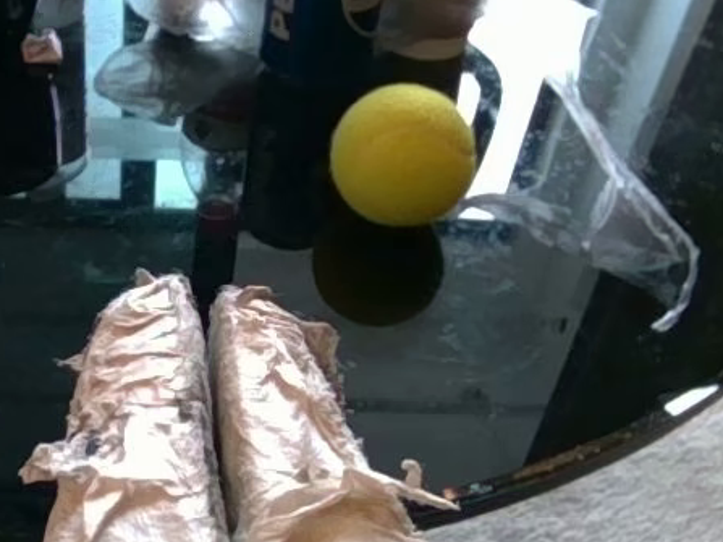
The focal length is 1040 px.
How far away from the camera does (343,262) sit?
0.50m

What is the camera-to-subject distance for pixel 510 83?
0.66 m

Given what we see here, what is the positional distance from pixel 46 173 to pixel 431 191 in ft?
0.63

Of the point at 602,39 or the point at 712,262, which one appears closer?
the point at 712,262

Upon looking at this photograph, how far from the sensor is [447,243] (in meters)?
0.53

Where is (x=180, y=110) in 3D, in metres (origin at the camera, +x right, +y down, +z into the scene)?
(-0.103, -0.090, 0.589)

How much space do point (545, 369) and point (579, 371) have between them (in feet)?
0.04

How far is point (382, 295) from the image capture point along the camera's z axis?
1.594ft

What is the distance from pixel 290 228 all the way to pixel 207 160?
0.07 m

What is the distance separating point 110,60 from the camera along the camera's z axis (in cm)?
62.0

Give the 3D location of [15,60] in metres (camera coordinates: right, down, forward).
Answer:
(-0.204, -0.126, 0.603)

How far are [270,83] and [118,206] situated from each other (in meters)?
0.15

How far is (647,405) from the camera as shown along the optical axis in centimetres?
45.7

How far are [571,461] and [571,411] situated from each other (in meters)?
0.03

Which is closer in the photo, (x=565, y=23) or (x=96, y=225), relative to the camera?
(x=96, y=225)

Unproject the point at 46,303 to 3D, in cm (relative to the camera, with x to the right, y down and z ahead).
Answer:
(-13.8, 1.3, 44.1)

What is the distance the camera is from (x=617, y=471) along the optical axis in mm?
1034

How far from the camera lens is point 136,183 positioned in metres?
0.53

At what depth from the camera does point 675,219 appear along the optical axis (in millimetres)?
571

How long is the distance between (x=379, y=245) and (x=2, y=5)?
0.27 meters
